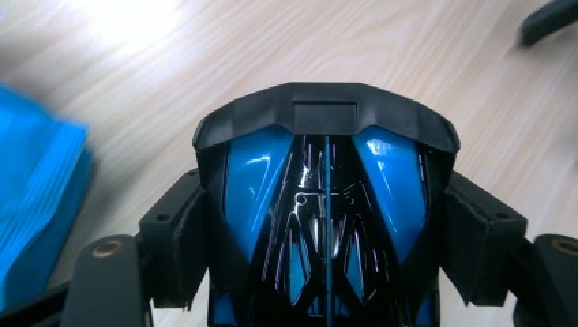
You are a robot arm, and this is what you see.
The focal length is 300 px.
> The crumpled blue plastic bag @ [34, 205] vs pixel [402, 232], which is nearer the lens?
Closer: pixel [402, 232]
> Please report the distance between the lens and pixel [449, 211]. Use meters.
Its depth is about 0.077 m.
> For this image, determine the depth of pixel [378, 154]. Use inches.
The camera is 2.9 in from pixel [378, 154].
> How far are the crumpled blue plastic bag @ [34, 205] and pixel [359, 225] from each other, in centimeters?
Just about 12.9 cm.
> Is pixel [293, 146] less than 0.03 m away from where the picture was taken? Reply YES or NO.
NO
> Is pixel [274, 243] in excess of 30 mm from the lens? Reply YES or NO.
YES
